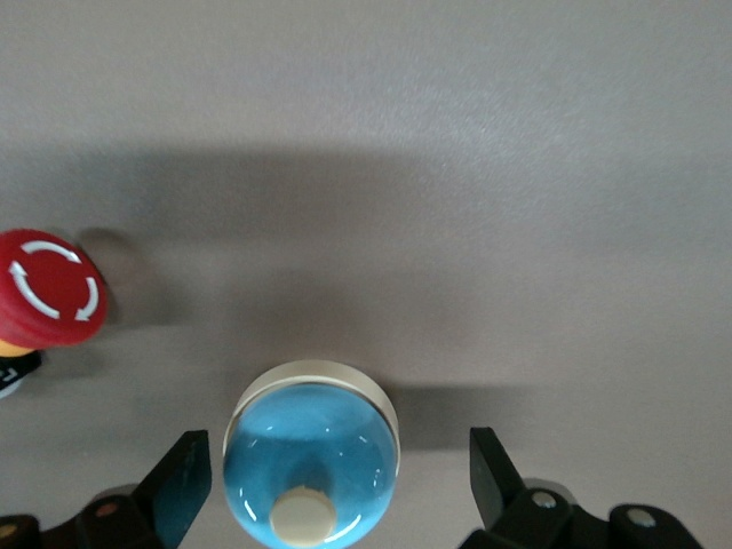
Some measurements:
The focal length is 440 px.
Input: To push the red push button seen at x=47, y=287 toward the gripper, which side of it should your hand go on, right or left, as seen from the camera?
Output: Left
Input: If the robot collected items in top-down order as shown in the photo, which of the bell or the red push button seen at x=47, y=287 would be collected later?
Output: The bell
Input: A person stands opposite the camera, facing it. Is 'reach right from the red push button seen at x=47, y=287' the right advice for getting the bell?
Output: No
Input: If the image is read out row by row starting from the top, is the bell reached after the red push button seen at x=47, y=287?
Output: Yes
